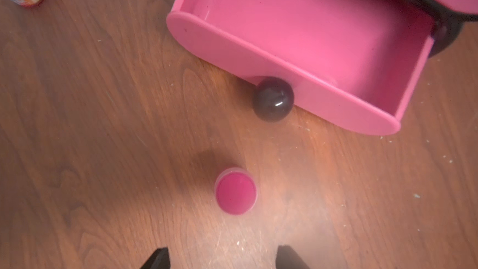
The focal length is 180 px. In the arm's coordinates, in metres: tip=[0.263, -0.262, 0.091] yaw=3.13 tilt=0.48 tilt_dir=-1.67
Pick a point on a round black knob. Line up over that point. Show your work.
Round black knob: pixel (273, 100)
Spot straight below the gripper: (221, 203)
Error right in the picture ≈ 0.037 m
Error up in the picture ≈ 0.081 m
Picture right, in the arm's axes = (cos(yaw), sin(yaw)) = (cos(3.13), sin(3.13)) = (-1.000, 0.012)
Picture up, in the arm's axes = (-sin(yaw), cos(yaw)) = (-0.012, -1.000)
Move = error right × picture right + error up × picture up = 0.037 × (-1.000, 0.012) + 0.081 × (-0.012, -1.000) = (-0.038, -0.081) m
Goal = tip + move = (0.263, -0.262) + (-0.038, -0.081) = (0.225, -0.343) m
Distance to move = √((-0.038)² + (-0.081)²) = 0.089 m
Lined up before the move (within 0.02 m)? 0.089 ≥ 0.02, so no
